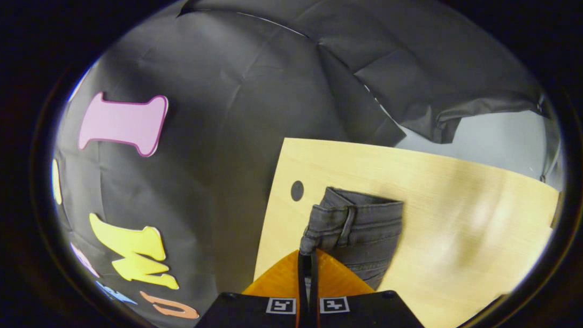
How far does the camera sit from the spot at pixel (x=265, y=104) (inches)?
The depth is 19.2 in.
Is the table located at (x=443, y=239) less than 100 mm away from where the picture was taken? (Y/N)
N
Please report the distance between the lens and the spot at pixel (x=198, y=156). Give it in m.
Close to 0.407 m.
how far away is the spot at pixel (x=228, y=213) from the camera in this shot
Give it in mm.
Depth: 475 mm.
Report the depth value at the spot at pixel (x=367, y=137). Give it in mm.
It's about 869 mm away.
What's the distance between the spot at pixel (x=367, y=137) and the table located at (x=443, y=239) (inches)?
roughly 31.7 in
